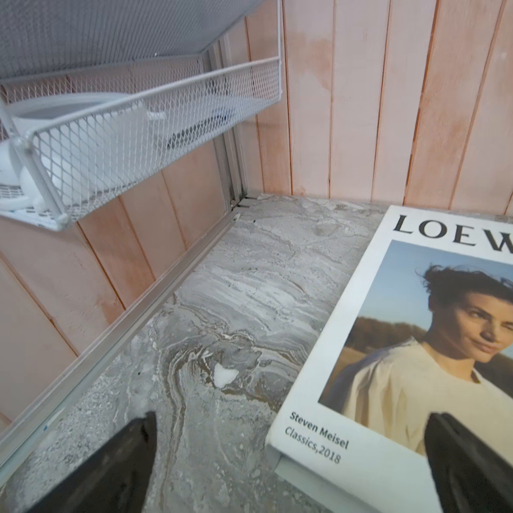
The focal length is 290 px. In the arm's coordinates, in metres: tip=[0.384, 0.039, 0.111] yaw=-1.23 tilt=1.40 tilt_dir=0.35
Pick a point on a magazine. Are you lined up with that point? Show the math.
Magazine: pixel (464, 399)
Spot straight below the gripper: (300, 495)
Offset right in the picture ≈ 0.092 m
Offset up in the picture ≈ 0.038 m
Picture right, in the arm's axes = (cos(yaw), sin(yaw)) = (cos(-1.23), sin(-1.23)) = (0.334, -0.942)
Picture up, in the arm's axes = (-sin(yaw), cos(yaw)) = (0.942, 0.334)
Move = offset right * picture right + offset up * picture up = 0.092 * (0.334, -0.942) + 0.038 * (0.942, 0.334) = (0.067, -0.074) m
Goal = tip + move = (0.384, 0.039) + (0.067, -0.074) = (0.451, -0.035) m
Distance to move = sqrt(0.067^2 + (-0.074)^2) = 0.100 m
Lined up (within 0.02 m)? 0.100 >= 0.02, so no
